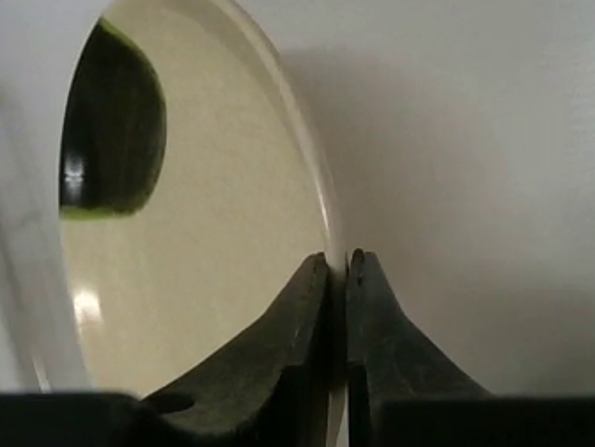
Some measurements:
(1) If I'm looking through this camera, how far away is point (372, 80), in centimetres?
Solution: It's roughly 23.0 centimetres from the lens.
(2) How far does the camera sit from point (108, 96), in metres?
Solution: 0.219 metres.
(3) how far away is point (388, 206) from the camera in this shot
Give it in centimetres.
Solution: Looks like 22.8 centimetres.
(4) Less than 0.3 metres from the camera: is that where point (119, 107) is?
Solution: yes
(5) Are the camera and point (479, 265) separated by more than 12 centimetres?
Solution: yes
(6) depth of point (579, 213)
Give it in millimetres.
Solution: Estimated at 193 millimetres.
